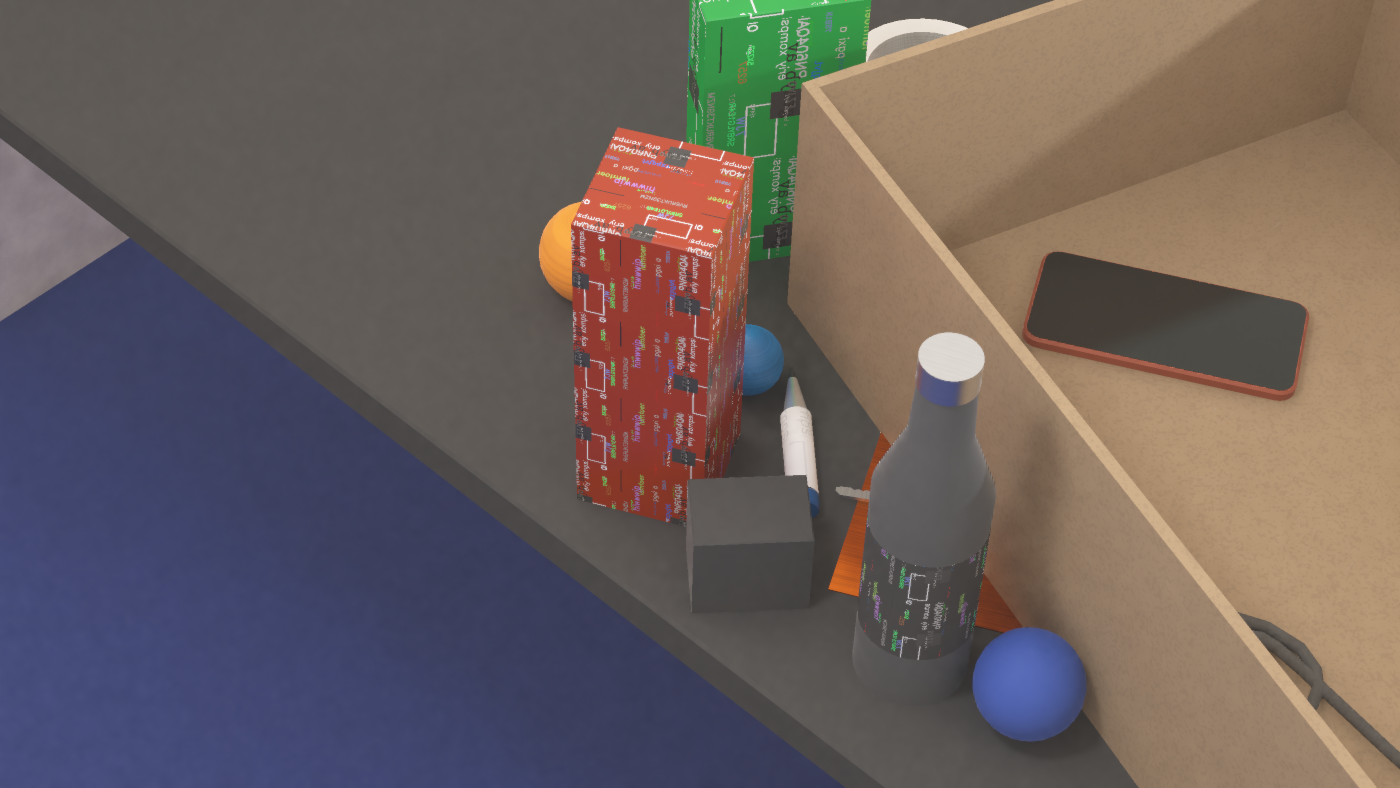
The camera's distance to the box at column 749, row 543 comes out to 1.3m.
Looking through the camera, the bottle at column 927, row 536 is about 1.2m away.
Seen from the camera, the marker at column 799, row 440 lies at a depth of 1.4m.
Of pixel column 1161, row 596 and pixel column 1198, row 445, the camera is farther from pixel column 1198, row 445.
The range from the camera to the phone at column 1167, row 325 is 1.5m.
